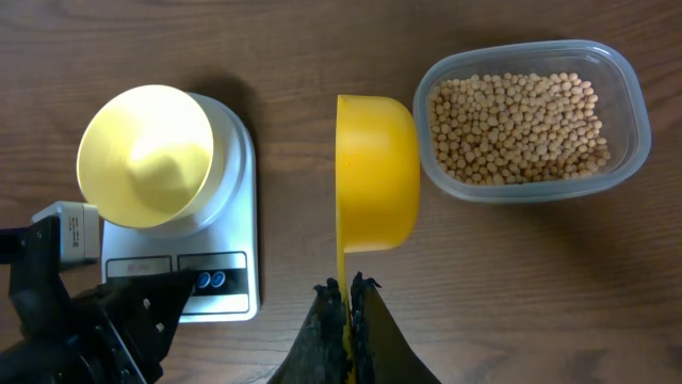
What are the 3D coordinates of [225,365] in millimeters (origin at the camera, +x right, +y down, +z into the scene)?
(-104, 163, 319)

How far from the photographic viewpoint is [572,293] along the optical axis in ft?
0.970

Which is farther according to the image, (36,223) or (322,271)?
(322,271)

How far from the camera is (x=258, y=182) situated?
34.9 cm

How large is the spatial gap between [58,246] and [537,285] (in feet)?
1.194

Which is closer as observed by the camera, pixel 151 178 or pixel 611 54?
pixel 611 54

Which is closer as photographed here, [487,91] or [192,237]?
[487,91]

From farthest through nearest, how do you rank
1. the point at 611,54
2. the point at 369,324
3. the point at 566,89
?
the point at 566,89 → the point at 611,54 → the point at 369,324

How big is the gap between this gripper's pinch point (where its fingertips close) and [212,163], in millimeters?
210

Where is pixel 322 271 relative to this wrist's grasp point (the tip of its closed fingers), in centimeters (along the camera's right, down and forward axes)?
(-1.4, 4.1, 23.0)

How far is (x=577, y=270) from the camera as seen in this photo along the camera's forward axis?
0.299 metres

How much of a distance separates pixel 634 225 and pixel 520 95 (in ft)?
0.512

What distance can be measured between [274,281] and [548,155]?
0.260 meters

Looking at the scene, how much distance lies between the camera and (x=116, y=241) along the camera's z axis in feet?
1.085

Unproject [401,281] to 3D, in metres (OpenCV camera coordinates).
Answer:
(0.058, 0.083, 0.315)

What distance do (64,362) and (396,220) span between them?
0.218m

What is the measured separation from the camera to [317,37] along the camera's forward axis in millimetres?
374

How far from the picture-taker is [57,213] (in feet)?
0.722

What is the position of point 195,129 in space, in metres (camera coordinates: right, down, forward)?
(-0.125, -0.053, 0.305)

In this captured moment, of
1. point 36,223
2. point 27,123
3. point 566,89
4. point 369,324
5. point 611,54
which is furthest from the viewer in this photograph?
point 27,123

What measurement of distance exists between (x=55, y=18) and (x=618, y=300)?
2.209ft

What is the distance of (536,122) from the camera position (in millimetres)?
276

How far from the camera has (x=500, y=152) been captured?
26.8 centimetres

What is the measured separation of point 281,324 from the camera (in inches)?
12.59

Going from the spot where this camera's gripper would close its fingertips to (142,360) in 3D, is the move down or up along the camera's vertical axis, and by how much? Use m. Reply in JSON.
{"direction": "down", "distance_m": 0.071}

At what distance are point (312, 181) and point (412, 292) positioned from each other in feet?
0.460

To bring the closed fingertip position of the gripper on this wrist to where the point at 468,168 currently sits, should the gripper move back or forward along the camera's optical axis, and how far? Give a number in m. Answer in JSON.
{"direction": "forward", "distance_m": 0.172}
